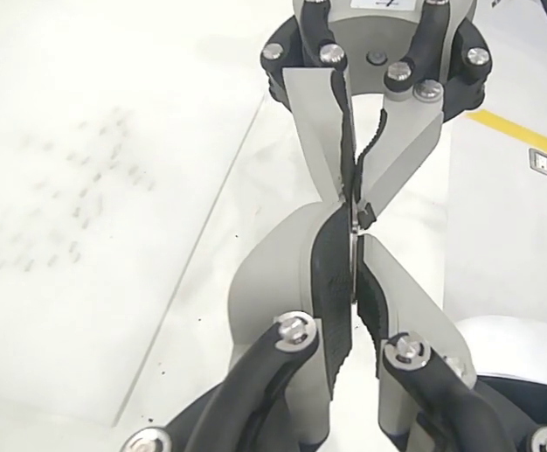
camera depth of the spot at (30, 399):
23 centimeters
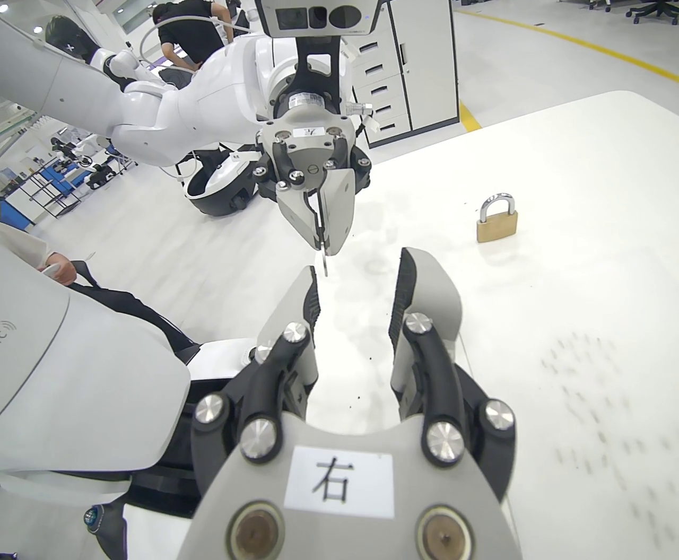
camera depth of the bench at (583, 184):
31 centimeters
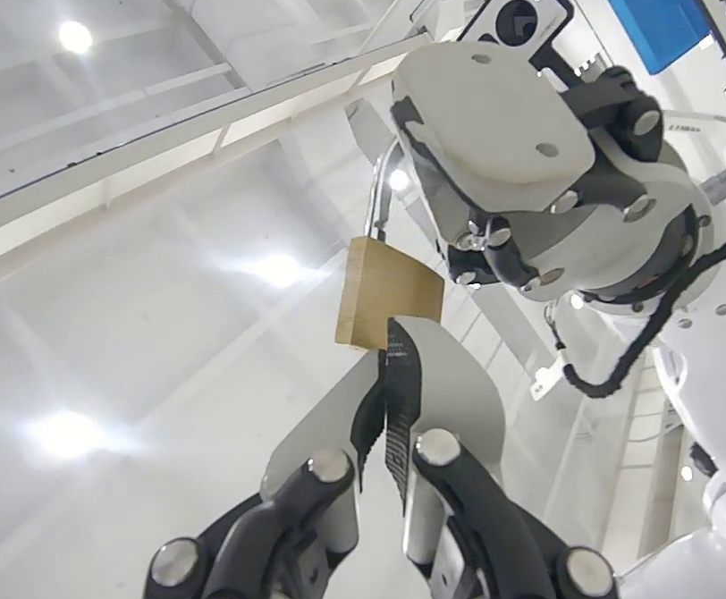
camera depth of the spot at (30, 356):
282 centimeters
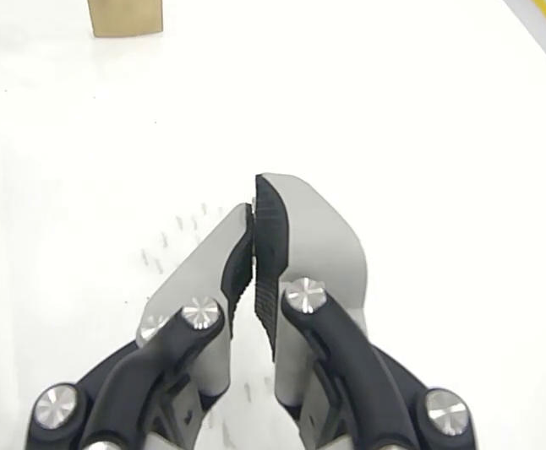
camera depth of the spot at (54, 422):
7 centimeters
